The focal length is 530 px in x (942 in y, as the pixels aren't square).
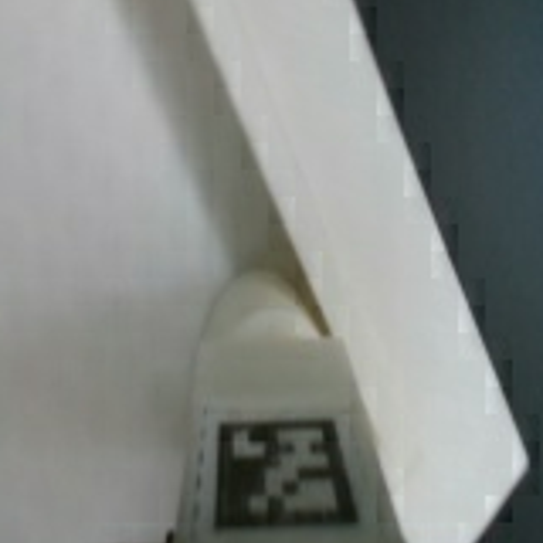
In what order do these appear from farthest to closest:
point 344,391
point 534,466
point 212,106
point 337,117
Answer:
point 534,466 → point 212,106 → point 337,117 → point 344,391

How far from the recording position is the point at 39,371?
0.141 m

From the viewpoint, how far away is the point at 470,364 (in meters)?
0.128

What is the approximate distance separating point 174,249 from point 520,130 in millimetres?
97

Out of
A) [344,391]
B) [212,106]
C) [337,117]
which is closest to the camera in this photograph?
[344,391]

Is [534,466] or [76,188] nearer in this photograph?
[76,188]

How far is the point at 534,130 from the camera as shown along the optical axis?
15.3 cm

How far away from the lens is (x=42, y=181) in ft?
0.448

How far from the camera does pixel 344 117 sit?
0.118 meters

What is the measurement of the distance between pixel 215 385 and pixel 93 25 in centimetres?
7.2

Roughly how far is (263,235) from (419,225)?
0.138 feet

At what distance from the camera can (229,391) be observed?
9.0 cm

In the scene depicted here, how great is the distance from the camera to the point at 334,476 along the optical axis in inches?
3.03

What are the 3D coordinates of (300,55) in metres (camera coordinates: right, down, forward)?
(0.006, -0.026, 0.116)

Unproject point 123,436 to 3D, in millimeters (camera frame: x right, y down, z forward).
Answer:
(-41, 26, 146)

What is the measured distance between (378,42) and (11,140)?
0.096 metres

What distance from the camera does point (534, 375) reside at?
161mm

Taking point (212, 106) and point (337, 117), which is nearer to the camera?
point (337, 117)

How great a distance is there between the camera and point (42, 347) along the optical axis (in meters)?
0.141

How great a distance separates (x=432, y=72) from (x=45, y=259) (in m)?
0.107

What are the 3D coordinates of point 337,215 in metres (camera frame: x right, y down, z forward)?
(0.015, -0.007, 0.120)

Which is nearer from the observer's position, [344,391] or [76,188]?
[344,391]

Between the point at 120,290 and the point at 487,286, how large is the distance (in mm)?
103
